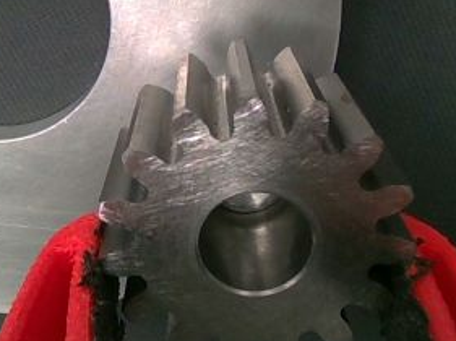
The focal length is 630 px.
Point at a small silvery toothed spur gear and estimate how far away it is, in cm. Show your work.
Location: (239, 210)
Endpoints: (143, 90), (346, 304)
Size in pixels = sqrt((346 - 143)**2 + (304 - 90)**2) = 295 px
Physical size ~ 4.1 cm
Depth = focal length * physical size / size in pixels = 630 * 4.1 / 295 = 8.8 cm
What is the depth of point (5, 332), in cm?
7.3
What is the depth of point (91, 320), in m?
0.072
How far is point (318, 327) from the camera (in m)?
0.083
